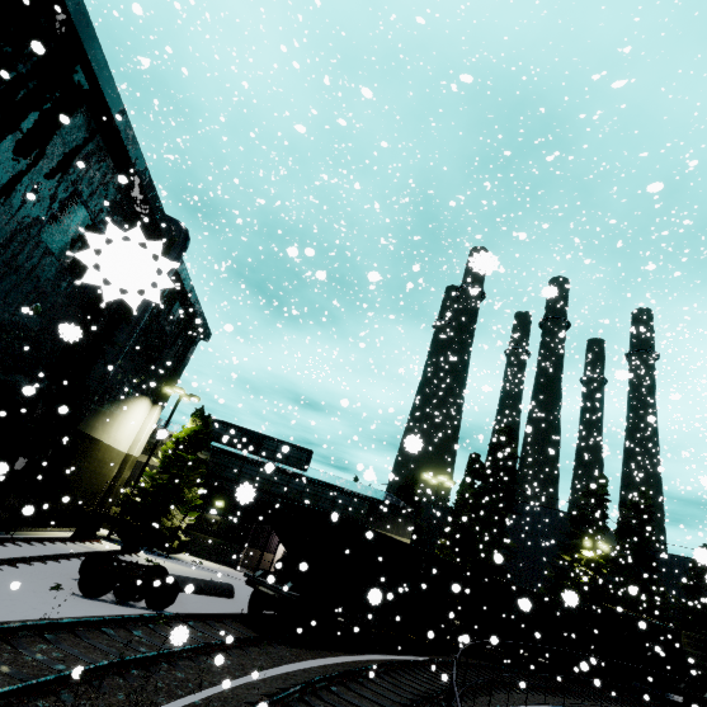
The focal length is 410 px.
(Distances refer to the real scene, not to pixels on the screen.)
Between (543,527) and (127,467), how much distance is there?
39100mm

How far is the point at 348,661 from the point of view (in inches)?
544

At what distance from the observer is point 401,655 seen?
1742cm

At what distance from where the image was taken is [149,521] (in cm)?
2551

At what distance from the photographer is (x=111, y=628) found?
9933mm

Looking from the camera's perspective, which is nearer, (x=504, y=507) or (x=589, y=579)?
(x=589, y=579)

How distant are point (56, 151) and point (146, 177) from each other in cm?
401

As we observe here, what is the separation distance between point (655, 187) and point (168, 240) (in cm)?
2248

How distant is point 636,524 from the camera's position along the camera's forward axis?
123 feet

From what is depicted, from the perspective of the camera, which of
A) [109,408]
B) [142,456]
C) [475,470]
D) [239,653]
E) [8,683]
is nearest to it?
[8,683]

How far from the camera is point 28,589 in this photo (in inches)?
452

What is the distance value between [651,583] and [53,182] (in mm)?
54075

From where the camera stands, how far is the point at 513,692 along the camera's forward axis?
640 inches

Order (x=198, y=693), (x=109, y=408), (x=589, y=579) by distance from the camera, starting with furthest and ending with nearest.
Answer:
(x=589, y=579) → (x=109, y=408) → (x=198, y=693)

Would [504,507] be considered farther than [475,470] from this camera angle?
No

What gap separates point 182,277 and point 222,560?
2002cm

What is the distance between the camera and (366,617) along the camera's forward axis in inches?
639

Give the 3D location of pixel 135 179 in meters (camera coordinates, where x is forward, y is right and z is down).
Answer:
(18.67, -9.53, -7.57)

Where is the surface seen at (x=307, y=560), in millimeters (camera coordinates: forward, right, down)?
(16066, -1790, 8368)

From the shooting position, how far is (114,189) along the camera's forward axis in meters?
18.8

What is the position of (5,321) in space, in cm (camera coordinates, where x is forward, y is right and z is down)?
(1539, -1256, -108)

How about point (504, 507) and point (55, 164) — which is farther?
point (504, 507)

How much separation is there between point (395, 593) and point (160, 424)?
26395mm
